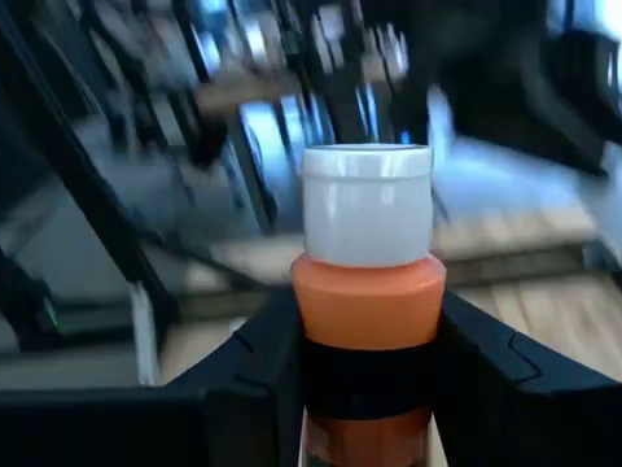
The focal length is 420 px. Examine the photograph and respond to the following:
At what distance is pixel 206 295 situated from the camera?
75.8 cm

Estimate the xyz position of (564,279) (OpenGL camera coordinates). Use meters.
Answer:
(0.405, -0.073, -0.654)

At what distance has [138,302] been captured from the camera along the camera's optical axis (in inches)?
26.15

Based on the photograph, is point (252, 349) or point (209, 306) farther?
point (209, 306)

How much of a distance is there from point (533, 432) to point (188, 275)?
0.796 m

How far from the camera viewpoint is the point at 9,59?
0.445 m

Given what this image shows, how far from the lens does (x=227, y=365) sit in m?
0.066

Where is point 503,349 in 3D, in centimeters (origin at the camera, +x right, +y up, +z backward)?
(3.1, -1.9, -6.7)

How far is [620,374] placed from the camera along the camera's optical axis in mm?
526

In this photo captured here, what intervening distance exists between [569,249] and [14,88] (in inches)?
31.29

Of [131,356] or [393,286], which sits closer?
[393,286]

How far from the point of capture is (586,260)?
25.61 inches

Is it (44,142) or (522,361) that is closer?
(522,361)

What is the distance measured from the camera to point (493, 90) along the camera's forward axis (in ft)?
0.662

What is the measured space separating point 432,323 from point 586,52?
0.818ft

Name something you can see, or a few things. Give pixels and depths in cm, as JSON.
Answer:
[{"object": "white cap", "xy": [367, 201], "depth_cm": 7.6}, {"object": "shoulder", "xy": [368, 305], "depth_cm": 7.6}]

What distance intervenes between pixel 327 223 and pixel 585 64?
250 mm

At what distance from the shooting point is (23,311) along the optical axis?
2.345 feet
